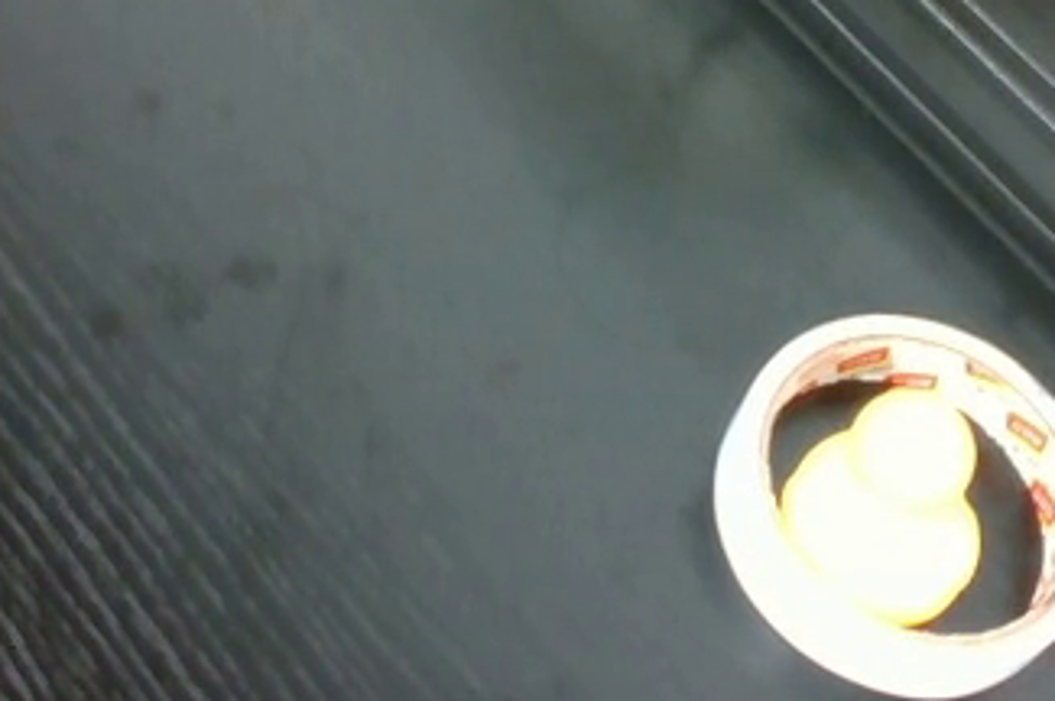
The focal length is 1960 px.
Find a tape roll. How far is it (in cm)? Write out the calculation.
Position in the image: (891, 352)
Endpoints: (766, 366), (1048, 648)
Size in the image = √((1048 − 766)² + (648 − 366)²) = 399 px
True size ≈ 9.1 cm
Distance = focal length × true size ÷ size in the image = 1960 × 9.1 ÷ 399 = 44.7 cm
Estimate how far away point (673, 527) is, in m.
0.468
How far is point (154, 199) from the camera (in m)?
0.481
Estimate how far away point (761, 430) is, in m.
0.462
